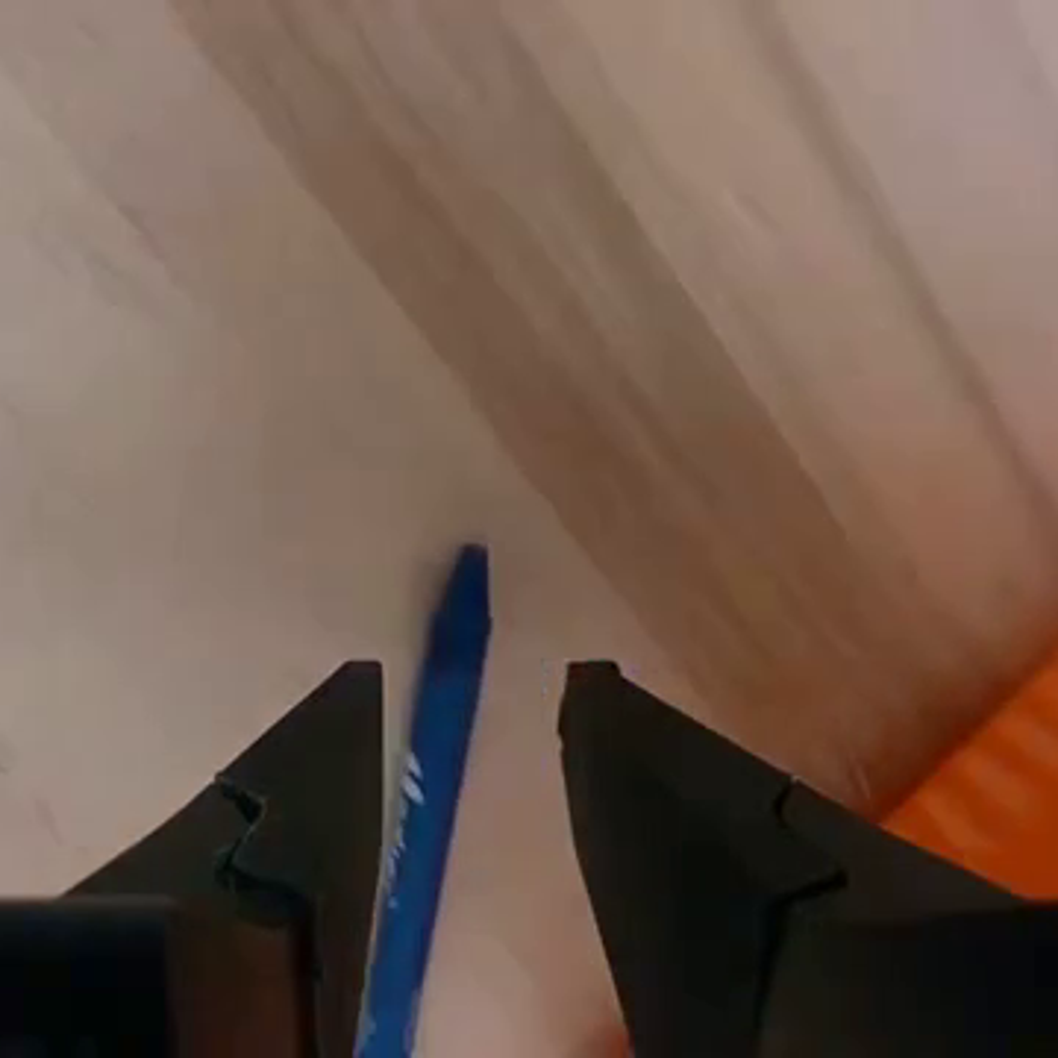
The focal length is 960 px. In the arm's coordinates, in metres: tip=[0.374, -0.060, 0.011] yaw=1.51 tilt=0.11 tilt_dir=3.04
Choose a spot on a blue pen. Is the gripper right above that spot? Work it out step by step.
Blue pen: at (430, 739)
Spot straight below the gripper: (475, 656)
Error right in the image ≈ -0.005 m
Error up in the image ≈ -0.011 m
Image right, in the arm's axes = (cos(yaw), sin(yaw)) = (cos(1.51), sin(1.51)) = (0.061, 0.998)
Image up, in the arm's axes = (-sin(yaw), cos(yaw)) = (-0.998, 0.061)
Move = error right × image right + error up × image up = -0.005 × (0.061, 0.998) + (-0.011) × (-0.998, 0.061) = (0.011, -0.006) m
New position = tip + move = (0.374, -0.060) + (0.011, -0.006) = (0.385, -0.066) m
Length of the move = √(0.011² + (-0.006)²) = 0.013 m
Lined up (within 0.02 m)? 0.013 < 0.02, so yes
